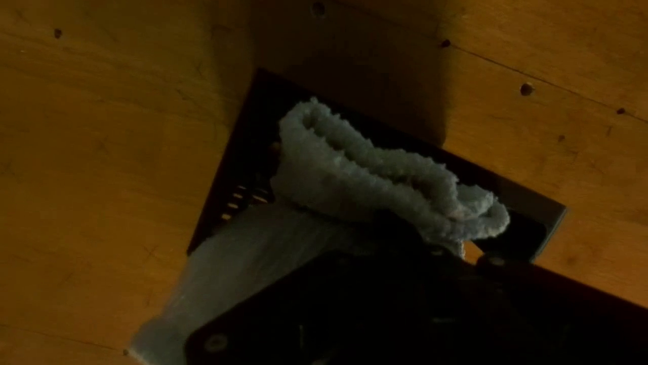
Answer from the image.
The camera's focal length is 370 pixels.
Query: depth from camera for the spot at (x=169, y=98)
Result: 9.9 in.
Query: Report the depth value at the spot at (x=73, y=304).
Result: 11.5 in.
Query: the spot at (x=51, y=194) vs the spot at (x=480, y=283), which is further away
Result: The spot at (x=51, y=194).
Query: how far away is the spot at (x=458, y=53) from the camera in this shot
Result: 10.0 in.
